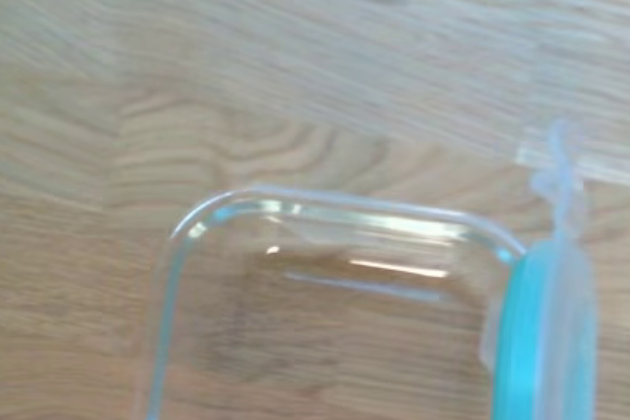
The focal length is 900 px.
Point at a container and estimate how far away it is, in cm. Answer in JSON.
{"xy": [366, 398], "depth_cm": 33.3}
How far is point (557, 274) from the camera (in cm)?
32.5
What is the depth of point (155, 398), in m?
0.339
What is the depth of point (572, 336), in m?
0.326
